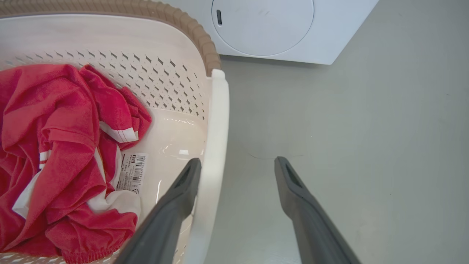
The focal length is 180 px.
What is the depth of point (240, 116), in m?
0.251
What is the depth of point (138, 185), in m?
0.220
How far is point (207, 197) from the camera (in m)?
0.086
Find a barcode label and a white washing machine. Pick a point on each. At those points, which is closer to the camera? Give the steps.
Barcode label: at (132, 170), depth ≈ 22.4 cm
White washing machine: at (264, 25), depth ≈ 18.8 cm
Depths: 18.8 < 22.4
Answer: white washing machine
